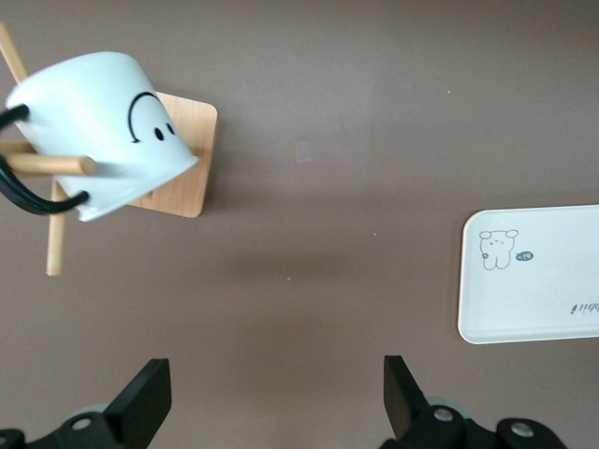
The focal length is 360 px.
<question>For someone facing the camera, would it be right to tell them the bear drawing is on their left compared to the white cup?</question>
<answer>yes</answer>
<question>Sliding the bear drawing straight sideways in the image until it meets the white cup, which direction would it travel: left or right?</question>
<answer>left</answer>
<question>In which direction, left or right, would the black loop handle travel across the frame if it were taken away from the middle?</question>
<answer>left</answer>
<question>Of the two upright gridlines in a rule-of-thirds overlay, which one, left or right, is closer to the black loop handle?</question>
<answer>left</answer>
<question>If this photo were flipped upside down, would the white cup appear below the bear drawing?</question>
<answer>yes</answer>
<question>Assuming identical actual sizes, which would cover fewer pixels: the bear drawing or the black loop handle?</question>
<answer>the bear drawing</answer>
